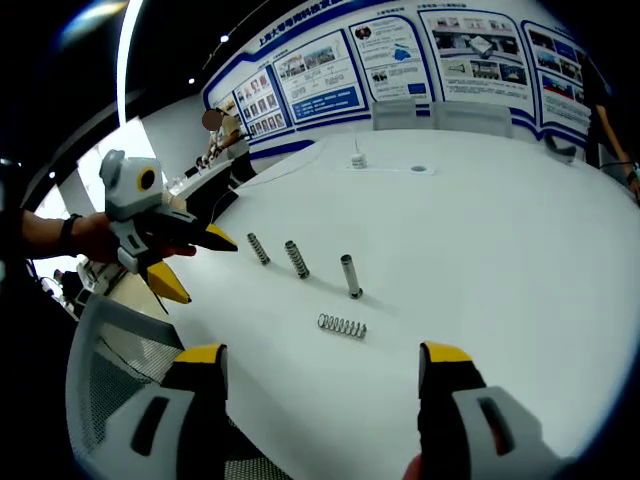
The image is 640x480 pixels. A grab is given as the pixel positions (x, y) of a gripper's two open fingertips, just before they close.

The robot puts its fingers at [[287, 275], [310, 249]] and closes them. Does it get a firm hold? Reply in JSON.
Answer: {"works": true}

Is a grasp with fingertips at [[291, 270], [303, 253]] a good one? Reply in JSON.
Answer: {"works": true}

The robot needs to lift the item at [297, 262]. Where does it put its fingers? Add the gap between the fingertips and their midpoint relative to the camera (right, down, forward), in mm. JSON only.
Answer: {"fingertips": [[287, 266], [307, 257]], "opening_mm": 30, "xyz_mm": [-35, 19, 275]}

